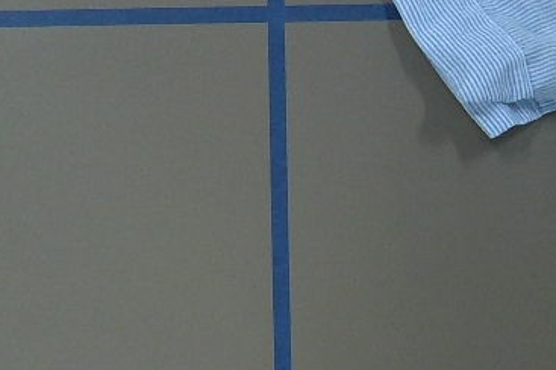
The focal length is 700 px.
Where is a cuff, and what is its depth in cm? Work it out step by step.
Position in the image: (474, 56)
Edges: (435, 67), (496, 23)
Size in pixels = √((496 - 435)² + (67 - 23)²) = 75 px
True size ≈ 4.3 cm
Distance from the camera = focal length × true size / size in pixels = 700 × 4.3 / 75 = 40.1 cm
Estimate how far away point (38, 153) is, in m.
0.413
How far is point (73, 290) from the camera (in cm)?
41.0
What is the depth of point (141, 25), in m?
0.417
